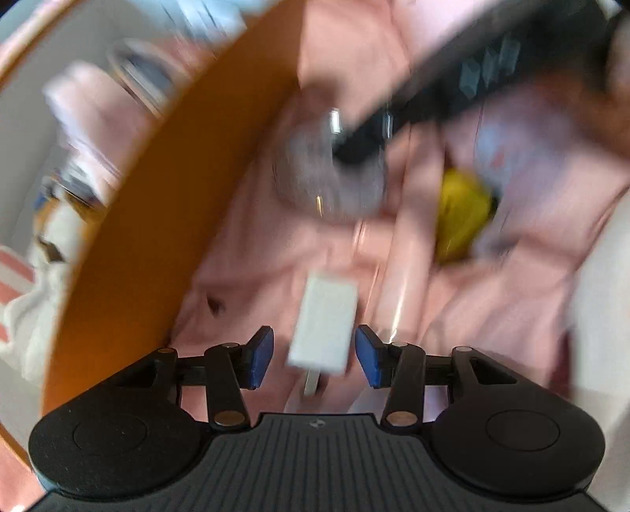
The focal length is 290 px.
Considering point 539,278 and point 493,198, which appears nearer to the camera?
point 539,278

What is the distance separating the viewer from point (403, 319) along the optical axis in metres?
0.15

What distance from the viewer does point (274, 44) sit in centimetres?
13.3

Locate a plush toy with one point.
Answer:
[59, 220]

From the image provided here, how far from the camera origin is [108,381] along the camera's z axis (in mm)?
64

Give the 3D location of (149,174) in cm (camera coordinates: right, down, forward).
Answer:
(-6.3, -3.4, 9.4)

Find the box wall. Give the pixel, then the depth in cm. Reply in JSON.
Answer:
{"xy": [165, 205], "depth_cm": 11.6}

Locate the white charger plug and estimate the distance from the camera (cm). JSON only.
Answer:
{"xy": [324, 327], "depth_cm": 15.4}

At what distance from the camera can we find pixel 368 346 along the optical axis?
11.5 cm

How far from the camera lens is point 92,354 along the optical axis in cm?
9.3

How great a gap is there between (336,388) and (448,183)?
0.15 meters

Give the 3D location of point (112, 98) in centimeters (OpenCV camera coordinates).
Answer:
(-19.9, -16.1, 20.0)

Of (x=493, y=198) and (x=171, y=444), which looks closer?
(x=171, y=444)

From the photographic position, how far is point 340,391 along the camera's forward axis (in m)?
0.15

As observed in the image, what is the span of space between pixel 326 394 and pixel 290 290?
6.9cm

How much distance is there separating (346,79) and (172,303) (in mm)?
205

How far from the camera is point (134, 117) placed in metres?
0.20

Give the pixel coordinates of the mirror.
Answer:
[330,177]

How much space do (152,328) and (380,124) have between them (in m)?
0.15

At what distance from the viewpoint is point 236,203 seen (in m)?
0.20

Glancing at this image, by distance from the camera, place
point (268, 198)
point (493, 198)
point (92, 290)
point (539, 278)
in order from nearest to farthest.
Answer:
1. point (92, 290)
2. point (539, 278)
3. point (493, 198)
4. point (268, 198)
